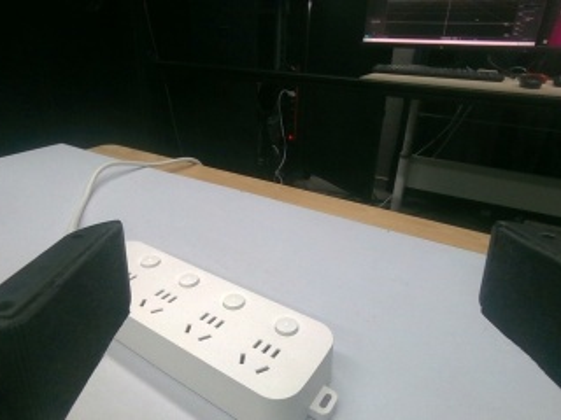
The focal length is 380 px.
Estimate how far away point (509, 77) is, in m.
1.327
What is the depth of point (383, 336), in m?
0.280
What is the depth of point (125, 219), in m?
0.438
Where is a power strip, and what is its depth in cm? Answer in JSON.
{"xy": [237, 345], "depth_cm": 22.5}
